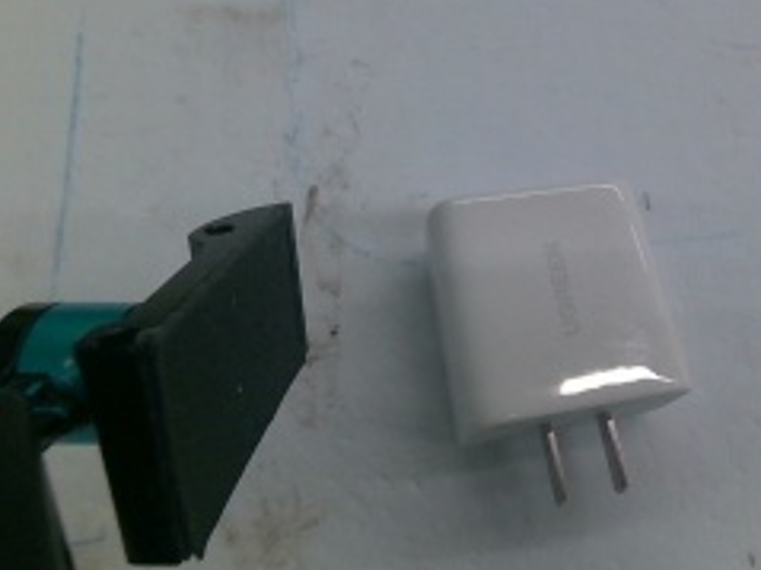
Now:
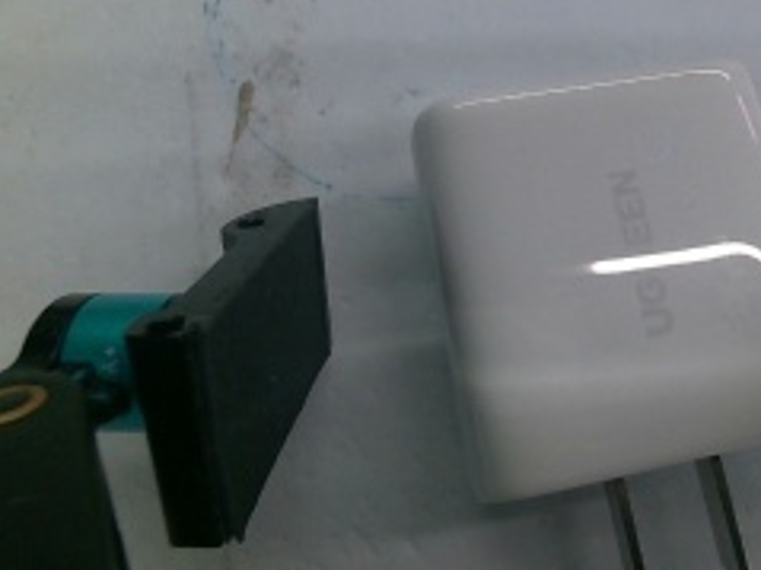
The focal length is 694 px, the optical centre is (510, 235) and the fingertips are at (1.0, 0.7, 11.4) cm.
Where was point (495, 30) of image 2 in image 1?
[476, 156]
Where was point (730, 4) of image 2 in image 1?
[631, 143]
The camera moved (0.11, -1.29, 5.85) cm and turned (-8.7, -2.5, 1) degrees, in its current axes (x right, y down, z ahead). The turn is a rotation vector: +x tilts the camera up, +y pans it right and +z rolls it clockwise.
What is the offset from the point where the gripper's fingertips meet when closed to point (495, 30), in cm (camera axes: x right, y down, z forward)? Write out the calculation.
Match in image 1: (476, 156)
Lens distortion: small
Without the rotation = (476, 156) rotated by (8.7, 2.5, -1) degrees = (503, 47)
Parallax in y = 47 − 30 = 17 px
Pixels from centre = 47 − 235 = -188 px
Depth = (focal length × move down − pixels from centre × move ahead) / parallax = (694 × (-1.29) − (-188) × 5.85) / 17 = (-895.26 − (-1099.8)) / 17 = 204.54 / 17 = 12.0 cm
Right of the camera = (x − centre x) × depth / focal length = (495 − 510) × 12.0 / 694 = -0.3 cm
Down from the camera = (y − centre y) × depth / focal length = (30 − 235) × 12.0 / 694 = -3.5 cm
Offset = (right, down, depth) − fingertips = (-0.3, -3.5, 12.0) − (1.0, 0.7, 11.4) = (-1.3, -4.2, 0.6) cm
Between the fingers? no
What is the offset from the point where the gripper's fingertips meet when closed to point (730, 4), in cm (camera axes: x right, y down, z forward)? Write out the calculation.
Match in image 1: (631, 143)
Lens distortion: small
Without the rotation = (631, 143) rotated by (8.7, 2.5, -1) degrees = (664, 29)
Parallax in x = 664 − 730 = -66 px
Pixels from centre = 664 − 510 = 154 px
Depth = (focal length × move right − pixels from centre × move ahead) / parallax = (694 × 0.11 − 154 × 5.85) / (-66) = (76.34 − 900.9) / (-66) = -824.56 / (-66) = 12.5 cm
Right of the camera = (x − centre x) × depth / focal length = (730 − 510) × 12.5 / 694 = 4.0 cm
Down from the camera = (y − centre y) × depth / focal length = (4 − 235) × 12.5 / 694 = -4.2 cm
Offset = (right, down, depth) − fingertips = (4.0, -4.2, 12.5) − (1.0, 0.7, 11.4) = (3.0, -4.9, 1.1) cm
Between the fingers? no
